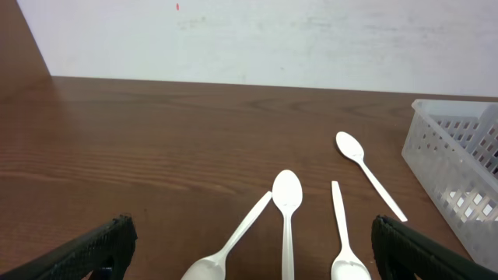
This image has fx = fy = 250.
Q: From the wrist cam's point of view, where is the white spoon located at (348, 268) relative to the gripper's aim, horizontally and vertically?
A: Right by 0.092 metres / down by 0.140 metres
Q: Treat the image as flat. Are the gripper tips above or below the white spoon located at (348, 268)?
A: Above
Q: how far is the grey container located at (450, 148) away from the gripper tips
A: 0.289 metres
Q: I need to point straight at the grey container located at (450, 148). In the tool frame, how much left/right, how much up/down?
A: Right by 0.222 metres / down by 0.059 metres
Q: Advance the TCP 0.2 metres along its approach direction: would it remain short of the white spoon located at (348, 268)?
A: No
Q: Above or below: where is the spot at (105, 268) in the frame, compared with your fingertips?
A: Below
